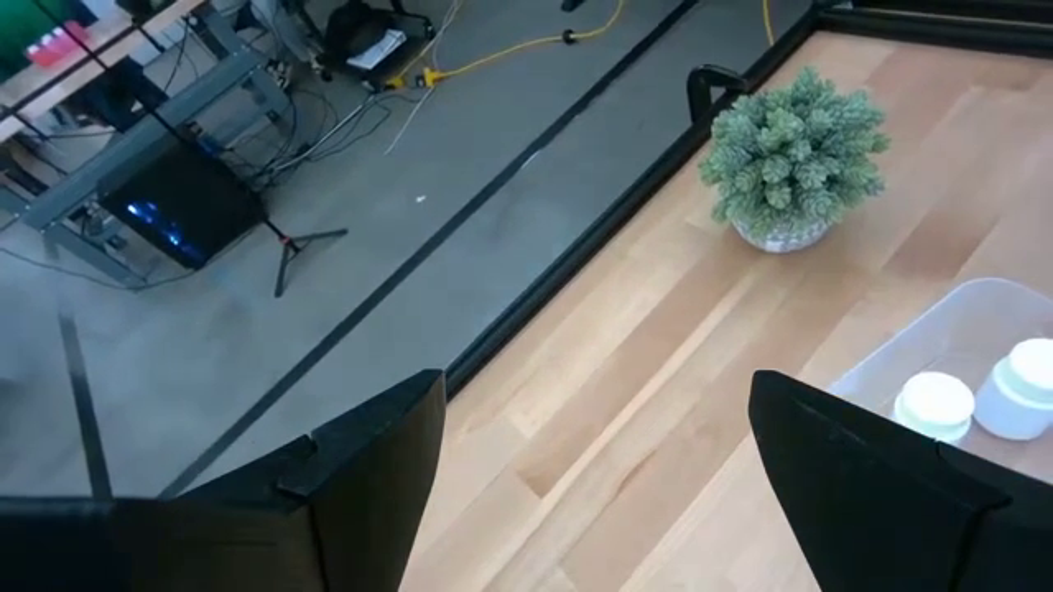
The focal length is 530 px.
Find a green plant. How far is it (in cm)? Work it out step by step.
Location: (792, 170)
Edge pixels: (780, 88), (809, 225)
Size in pixels = sqrt((809 - 780)**2 + (225 - 88)**2) = 140 px
Real size ~ 11.9 cm
Distance = focal length * real size / size in pixels = 530 * 11.9 / 140 = 45.0 cm
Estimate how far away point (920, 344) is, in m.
0.419
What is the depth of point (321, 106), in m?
3.201
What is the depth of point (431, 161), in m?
2.438
